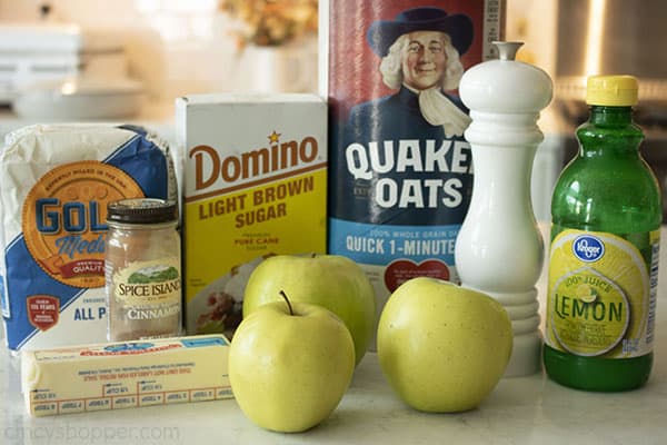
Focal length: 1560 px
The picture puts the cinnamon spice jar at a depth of 96 cm.
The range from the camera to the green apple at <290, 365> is 87 cm.
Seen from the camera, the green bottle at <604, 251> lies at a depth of 94 cm.
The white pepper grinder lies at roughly 98 cm from the camera.
